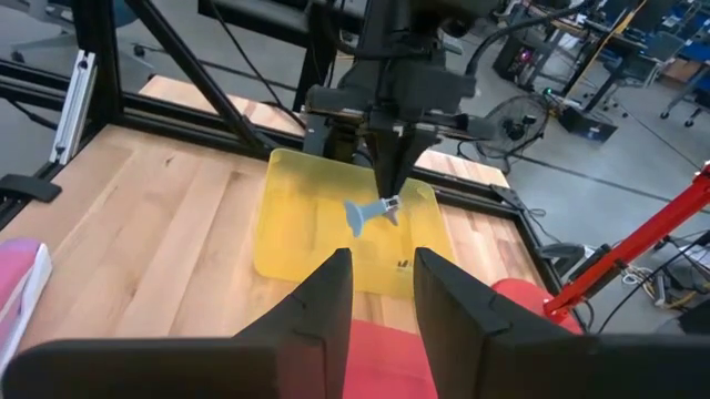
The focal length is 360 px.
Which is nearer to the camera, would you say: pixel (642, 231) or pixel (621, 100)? pixel (642, 231)
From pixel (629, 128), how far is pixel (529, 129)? about 11 feet
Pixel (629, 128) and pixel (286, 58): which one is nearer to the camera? pixel (286, 58)
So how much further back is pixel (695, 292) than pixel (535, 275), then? about 6 feet
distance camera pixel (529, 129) about 9 feet
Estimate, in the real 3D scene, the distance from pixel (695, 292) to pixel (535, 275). about 9 feet
